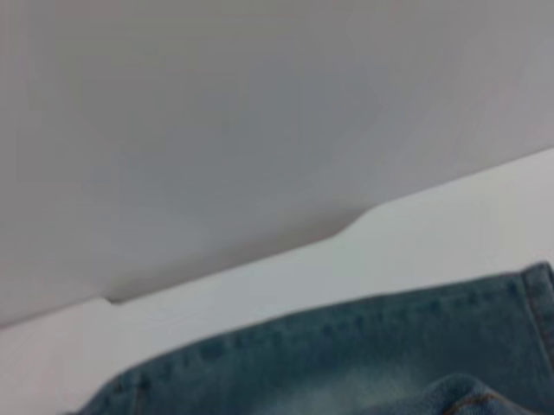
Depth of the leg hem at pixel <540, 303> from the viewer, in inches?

13.9 inches

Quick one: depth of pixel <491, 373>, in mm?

340 millimeters

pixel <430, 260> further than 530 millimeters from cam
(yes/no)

no

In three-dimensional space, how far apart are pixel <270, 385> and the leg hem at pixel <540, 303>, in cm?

21.5 centimeters

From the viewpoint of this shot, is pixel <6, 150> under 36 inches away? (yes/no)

yes

